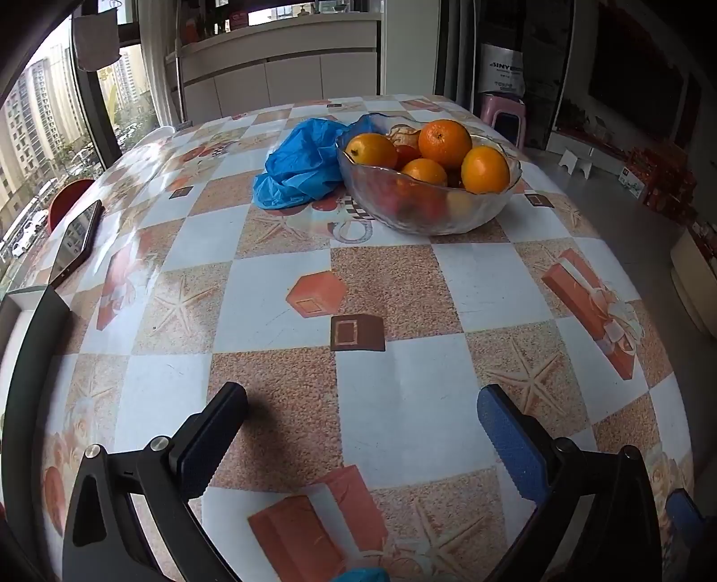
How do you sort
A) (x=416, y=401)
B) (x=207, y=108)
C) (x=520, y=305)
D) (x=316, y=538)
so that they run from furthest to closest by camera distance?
(x=207, y=108) → (x=520, y=305) → (x=416, y=401) → (x=316, y=538)

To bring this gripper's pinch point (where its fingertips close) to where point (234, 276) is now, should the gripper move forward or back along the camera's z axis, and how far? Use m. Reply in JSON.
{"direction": "forward", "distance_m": 0.025}

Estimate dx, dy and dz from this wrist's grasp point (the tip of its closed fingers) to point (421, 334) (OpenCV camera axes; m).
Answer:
(0.029, -0.021, 0.002)

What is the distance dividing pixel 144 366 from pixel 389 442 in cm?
13.7

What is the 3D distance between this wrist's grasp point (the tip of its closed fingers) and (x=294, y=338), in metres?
0.04

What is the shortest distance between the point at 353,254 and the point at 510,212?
0.14m

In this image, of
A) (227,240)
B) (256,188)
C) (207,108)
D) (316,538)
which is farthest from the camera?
(207,108)

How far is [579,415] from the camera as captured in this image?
0.10m

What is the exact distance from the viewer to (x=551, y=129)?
140.4 centimetres

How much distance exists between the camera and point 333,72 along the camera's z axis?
3.385 ft

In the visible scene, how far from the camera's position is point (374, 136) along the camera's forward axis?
0.15m

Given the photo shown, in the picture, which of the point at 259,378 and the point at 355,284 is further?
the point at 355,284

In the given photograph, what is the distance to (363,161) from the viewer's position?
6.06 inches

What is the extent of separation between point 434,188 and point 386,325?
0.242 feet

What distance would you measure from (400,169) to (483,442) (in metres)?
0.17

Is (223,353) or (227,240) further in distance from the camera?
(227,240)

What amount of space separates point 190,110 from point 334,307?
1.68 m

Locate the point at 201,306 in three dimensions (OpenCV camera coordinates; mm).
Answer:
(-93, 0, 142)

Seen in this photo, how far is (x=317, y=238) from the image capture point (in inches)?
6.79

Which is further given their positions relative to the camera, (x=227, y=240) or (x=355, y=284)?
(x=227, y=240)

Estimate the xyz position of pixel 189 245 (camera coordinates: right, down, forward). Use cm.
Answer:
(-12.8, -4.5, 17.4)

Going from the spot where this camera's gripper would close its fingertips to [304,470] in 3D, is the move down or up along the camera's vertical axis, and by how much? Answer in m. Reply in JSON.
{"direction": "down", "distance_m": 0.032}

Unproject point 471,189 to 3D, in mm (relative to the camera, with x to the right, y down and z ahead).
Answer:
(69, -74, 154)

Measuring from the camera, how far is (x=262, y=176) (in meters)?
0.20

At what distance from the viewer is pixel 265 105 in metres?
1.13

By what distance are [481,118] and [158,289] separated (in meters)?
1.67

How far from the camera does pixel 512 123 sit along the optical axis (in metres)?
1.18
